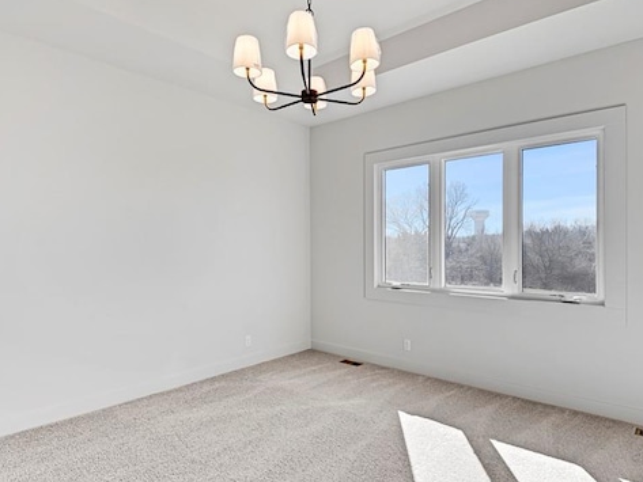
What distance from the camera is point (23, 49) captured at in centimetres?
306

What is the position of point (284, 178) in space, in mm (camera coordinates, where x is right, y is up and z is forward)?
(-412, 701, 4947)

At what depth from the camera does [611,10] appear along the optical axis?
268 cm

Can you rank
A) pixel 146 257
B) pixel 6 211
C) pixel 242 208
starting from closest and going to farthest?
pixel 6 211
pixel 146 257
pixel 242 208

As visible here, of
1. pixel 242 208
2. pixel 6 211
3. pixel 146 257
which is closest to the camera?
pixel 6 211

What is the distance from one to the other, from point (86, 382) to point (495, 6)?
3.99 meters

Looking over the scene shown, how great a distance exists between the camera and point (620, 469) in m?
2.45

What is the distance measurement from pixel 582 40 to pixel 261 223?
3.19 metres

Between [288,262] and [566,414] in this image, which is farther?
[288,262]

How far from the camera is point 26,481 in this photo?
2.35 metres

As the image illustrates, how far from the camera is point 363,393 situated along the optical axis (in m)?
3.72

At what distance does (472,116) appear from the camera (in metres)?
3.88

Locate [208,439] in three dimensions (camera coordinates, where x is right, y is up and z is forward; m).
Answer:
(-0.74, -1.31, 2.86)

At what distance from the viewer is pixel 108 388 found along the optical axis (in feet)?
11.3

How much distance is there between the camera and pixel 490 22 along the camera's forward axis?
2.98 metres

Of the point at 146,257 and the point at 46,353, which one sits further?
the point at 146,257

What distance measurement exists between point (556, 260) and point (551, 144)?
3.06ft

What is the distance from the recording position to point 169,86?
12.8ft

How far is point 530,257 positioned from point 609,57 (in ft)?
5.13

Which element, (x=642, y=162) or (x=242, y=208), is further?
(x=242, y=208)

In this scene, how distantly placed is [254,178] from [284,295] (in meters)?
1.34

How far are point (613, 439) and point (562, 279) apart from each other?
1.18 m

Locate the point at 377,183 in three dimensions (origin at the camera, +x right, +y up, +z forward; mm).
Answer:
(595, 605, 4675)
